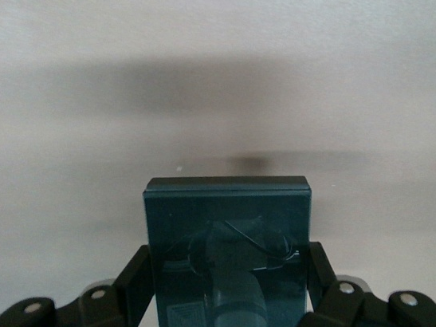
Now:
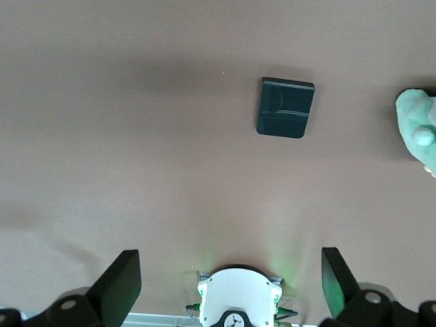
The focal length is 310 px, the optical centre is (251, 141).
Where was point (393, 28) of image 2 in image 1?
out of view
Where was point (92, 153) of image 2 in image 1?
out of view
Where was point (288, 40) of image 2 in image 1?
[307, 86]
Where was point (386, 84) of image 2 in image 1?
out of view
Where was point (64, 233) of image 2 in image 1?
out of view
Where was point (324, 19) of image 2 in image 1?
[390, 30]
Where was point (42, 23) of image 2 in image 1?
out of view
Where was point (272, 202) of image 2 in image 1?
out of view
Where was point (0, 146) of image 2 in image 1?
out of view
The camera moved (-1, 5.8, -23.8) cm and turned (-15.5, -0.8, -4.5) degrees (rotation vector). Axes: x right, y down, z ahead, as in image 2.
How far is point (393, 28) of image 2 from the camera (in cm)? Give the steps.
Same point in image 1: out of view, so can't triangulate
Depth by eye ≈ 37.5 cm
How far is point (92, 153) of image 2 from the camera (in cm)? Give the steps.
Same point in image 1: out of view, so can't triangulate
Depth by eye ≈ 51.0 cm
